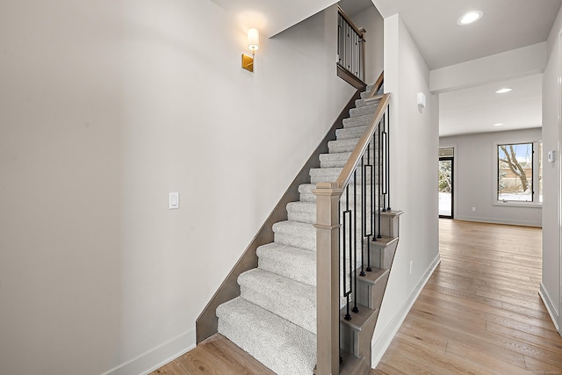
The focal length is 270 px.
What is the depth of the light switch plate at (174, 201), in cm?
184.7
